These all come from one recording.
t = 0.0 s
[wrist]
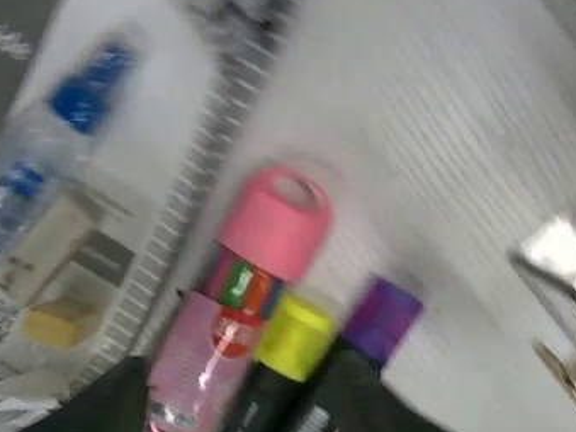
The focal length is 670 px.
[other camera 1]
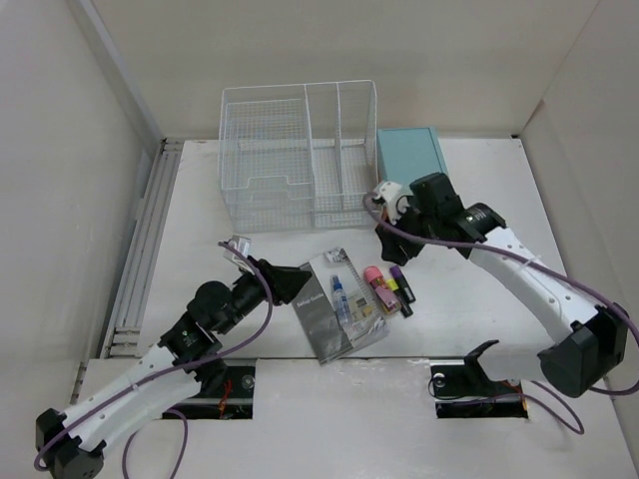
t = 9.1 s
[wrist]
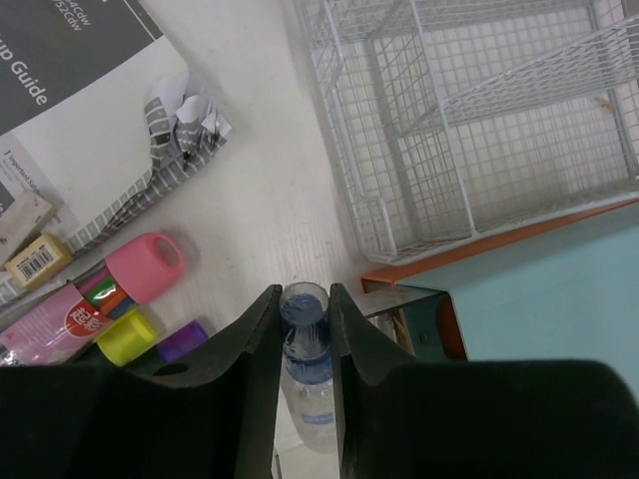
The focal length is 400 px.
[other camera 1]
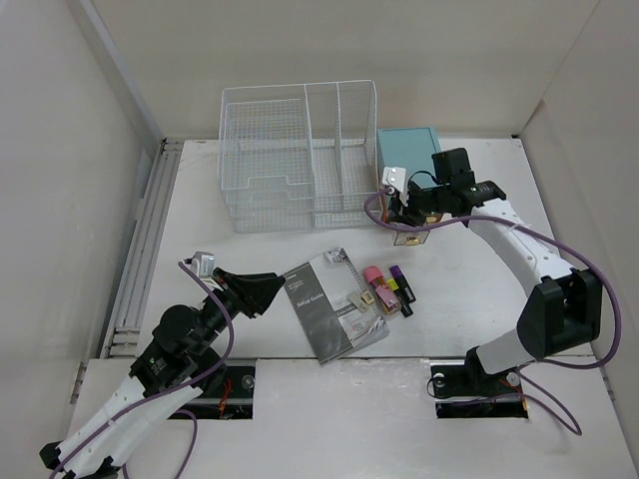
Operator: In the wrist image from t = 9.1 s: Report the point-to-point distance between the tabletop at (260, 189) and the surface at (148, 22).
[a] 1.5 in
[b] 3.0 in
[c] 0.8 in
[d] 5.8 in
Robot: [d]
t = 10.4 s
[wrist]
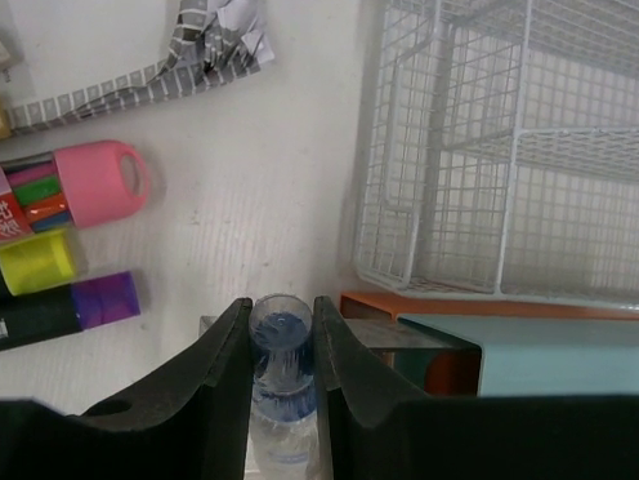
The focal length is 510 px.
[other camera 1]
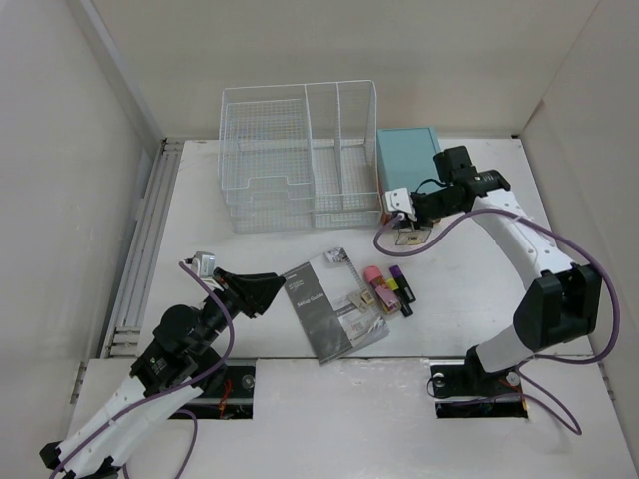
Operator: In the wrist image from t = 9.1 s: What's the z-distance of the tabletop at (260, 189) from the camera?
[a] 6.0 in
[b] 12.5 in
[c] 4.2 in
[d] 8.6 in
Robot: [b]
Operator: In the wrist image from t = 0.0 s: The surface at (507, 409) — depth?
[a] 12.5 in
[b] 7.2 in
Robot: [a]
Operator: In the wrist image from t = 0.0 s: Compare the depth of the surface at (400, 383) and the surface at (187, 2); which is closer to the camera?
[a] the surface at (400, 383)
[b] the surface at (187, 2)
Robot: [b]
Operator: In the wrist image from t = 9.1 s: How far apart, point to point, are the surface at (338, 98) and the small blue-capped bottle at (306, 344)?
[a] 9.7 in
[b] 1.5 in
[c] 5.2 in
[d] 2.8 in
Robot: [a]
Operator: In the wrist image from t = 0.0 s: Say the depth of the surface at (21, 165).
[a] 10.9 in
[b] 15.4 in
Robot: [a]
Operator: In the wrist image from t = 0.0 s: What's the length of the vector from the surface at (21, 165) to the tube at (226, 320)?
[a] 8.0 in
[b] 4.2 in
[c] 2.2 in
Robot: [b]
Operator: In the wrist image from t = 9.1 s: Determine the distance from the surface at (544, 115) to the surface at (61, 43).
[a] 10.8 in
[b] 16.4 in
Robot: [b]
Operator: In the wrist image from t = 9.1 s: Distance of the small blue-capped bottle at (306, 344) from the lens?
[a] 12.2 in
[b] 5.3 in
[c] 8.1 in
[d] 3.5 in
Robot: [b]
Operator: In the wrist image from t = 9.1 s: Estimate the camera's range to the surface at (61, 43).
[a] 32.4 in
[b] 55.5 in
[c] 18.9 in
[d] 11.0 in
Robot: [d]
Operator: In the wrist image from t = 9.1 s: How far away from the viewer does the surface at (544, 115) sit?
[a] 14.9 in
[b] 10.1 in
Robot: [a]
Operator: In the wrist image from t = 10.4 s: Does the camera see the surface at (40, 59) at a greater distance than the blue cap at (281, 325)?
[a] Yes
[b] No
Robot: [a]
